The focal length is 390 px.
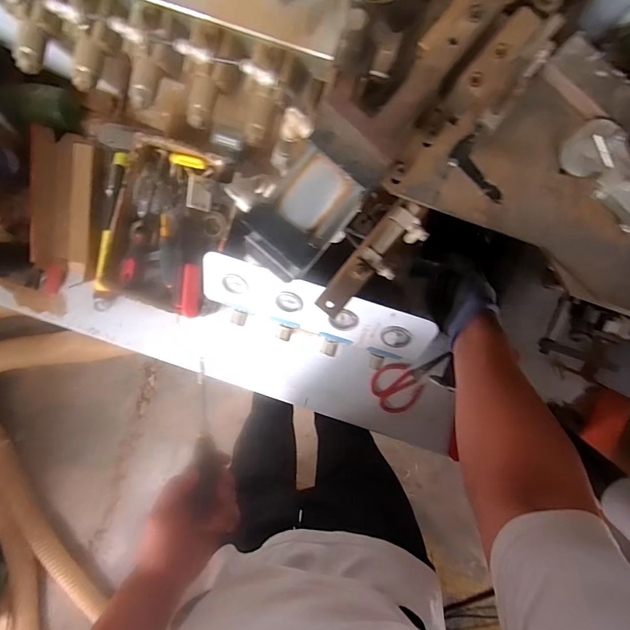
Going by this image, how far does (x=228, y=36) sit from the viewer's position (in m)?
0.43

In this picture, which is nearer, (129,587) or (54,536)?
(129,587)

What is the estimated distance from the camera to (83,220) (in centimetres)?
72.0

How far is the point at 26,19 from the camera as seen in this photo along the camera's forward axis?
445 mm

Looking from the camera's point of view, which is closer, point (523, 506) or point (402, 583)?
point (523, 506)

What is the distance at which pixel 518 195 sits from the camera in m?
0.42

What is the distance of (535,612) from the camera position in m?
0.25

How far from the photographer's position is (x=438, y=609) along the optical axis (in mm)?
485

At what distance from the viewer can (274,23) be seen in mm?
418

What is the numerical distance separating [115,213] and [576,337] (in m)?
0.89

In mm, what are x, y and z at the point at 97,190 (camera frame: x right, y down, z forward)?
(-409, -234, 731)

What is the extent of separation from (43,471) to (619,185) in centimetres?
200.4

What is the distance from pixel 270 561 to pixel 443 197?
1.566 ft

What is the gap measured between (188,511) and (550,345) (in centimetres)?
56.1

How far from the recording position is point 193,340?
2.640 ft

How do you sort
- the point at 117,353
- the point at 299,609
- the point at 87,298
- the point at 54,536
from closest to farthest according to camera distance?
1. the point at 299,609
2. the point at 87,298
3. the point at 117,353
4. the point at 54,536

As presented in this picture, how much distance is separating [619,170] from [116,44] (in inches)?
21.92

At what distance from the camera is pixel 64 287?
2.531ft

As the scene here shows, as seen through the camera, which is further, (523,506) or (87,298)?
(87,298)

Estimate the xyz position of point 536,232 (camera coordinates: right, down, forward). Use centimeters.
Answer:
(24.3, -9.1, 42.7)

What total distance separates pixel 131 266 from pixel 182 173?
195 millimetres

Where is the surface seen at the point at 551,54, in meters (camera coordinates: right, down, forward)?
(0.221, -0.242, 0.362)

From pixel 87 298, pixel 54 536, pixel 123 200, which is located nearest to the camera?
pixel 123 200
